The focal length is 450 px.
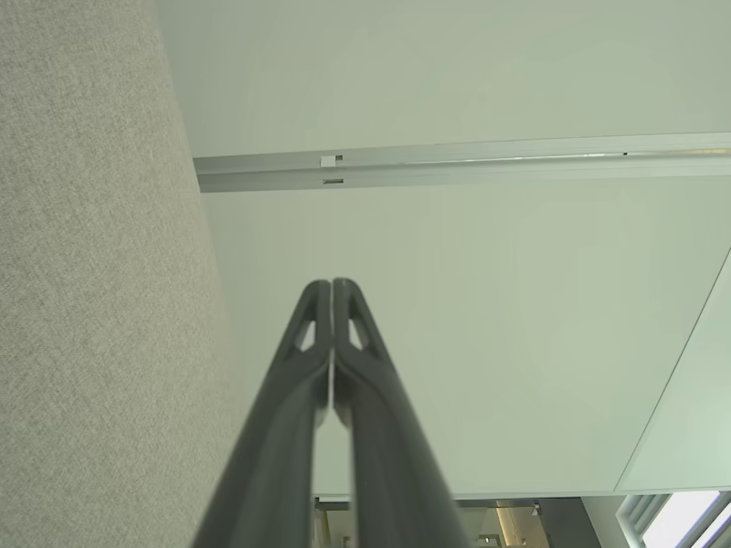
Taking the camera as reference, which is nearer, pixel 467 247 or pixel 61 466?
pixel 61 466

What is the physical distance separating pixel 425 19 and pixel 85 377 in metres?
0.629

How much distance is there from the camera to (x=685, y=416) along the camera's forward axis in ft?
3.969

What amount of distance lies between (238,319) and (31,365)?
75.6cm

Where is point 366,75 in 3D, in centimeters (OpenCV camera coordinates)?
(0.3, -30.1, 66.6)

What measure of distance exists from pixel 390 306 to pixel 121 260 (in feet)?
2.323

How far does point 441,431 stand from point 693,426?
67.2cm

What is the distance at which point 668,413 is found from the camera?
1.198m

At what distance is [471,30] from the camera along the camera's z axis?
25.31 inches

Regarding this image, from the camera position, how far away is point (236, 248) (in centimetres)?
84.0

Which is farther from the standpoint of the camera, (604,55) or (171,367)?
(604,55)

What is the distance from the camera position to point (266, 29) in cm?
62.2

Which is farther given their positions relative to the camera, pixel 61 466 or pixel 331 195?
pixel 331 195

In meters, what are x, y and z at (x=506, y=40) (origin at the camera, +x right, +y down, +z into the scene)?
(0.204, -0.340, 0.655)

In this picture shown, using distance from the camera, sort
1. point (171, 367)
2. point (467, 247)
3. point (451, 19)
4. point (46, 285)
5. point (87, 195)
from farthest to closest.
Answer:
point (467, 247)
point (451, 19)
point (171, 367)
point (87, 195)
point (46, 285)

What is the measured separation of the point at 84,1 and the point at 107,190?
106 mm

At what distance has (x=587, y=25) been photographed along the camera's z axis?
653mm

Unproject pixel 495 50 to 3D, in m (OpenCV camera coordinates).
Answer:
(0.190, -0.328, 0.661)

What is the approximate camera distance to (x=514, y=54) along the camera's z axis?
2.186ft

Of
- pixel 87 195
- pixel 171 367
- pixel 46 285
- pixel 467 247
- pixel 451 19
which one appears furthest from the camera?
pixel 467 247

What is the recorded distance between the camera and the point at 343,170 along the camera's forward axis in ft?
2.453

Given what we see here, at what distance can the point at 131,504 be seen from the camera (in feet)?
0.863

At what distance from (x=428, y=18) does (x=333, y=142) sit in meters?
0.224
